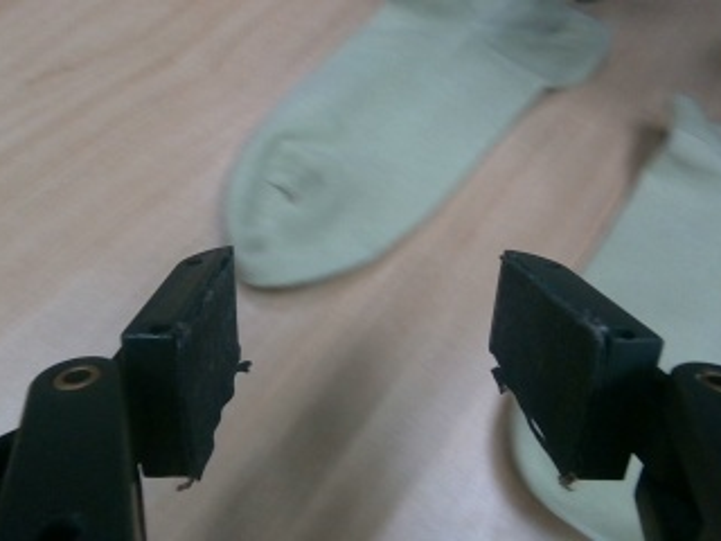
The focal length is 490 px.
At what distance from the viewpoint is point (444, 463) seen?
147 millimetres

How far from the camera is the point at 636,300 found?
174 mm

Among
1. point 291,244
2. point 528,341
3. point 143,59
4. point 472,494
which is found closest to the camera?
point 528,341

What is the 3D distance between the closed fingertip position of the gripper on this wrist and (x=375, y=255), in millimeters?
59

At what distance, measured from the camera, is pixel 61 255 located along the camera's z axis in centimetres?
15.6

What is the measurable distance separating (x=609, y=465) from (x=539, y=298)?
0.028m

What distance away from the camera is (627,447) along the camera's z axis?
3.09 inches

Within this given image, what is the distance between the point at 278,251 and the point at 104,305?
0.059 m

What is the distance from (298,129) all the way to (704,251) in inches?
6.11

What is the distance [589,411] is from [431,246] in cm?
10.4

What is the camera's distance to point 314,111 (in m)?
0.194

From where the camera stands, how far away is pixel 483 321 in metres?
0.167

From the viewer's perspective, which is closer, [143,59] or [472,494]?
[472,494]

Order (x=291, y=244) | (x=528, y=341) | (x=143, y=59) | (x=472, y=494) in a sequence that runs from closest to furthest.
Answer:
1. (x=528, y=341)
2. (x=472, y=494)
3. (x=291, y=244)
4. (x=143, y=59)

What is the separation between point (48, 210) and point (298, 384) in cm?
10.6

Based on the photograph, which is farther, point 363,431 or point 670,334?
point 670,334

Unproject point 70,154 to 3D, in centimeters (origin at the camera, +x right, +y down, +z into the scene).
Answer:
(-10.7, -4.3, 17.2)

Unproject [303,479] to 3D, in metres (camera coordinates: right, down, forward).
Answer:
(-0.017, 0.060, 0.140)

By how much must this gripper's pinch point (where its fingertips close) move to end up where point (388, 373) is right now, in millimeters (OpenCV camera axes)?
(8, 25, 42)

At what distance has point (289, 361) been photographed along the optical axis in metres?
0.153

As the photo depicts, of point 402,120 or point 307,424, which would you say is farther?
point 402,120

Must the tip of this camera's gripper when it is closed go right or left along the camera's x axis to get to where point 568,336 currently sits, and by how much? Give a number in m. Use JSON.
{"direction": "right", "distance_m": 0.033}

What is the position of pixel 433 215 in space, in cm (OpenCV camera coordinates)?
(2.6, -2.0, 18.1)

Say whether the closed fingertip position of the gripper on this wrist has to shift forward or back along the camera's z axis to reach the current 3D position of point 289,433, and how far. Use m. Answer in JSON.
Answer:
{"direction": "forward", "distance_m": 0.030}

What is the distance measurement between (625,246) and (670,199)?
30mm

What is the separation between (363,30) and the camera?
0.216m

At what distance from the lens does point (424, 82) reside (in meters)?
0.207
